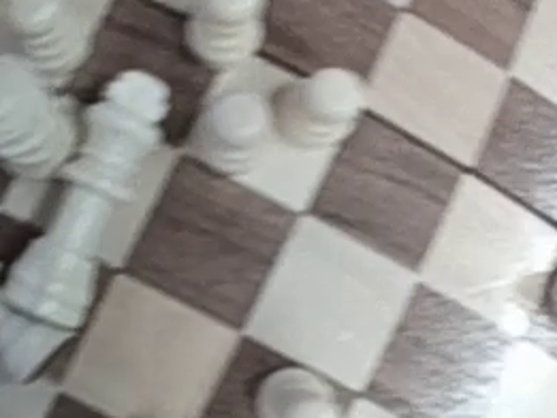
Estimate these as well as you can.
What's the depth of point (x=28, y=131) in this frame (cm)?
11.7 centimeters.

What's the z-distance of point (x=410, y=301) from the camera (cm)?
16.3 centimeters.

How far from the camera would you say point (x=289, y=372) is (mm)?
153 millimeters.

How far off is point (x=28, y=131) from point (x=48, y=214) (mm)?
41 millimeters.

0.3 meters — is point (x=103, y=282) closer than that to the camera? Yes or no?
Yes.

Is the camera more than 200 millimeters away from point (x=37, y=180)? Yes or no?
No.

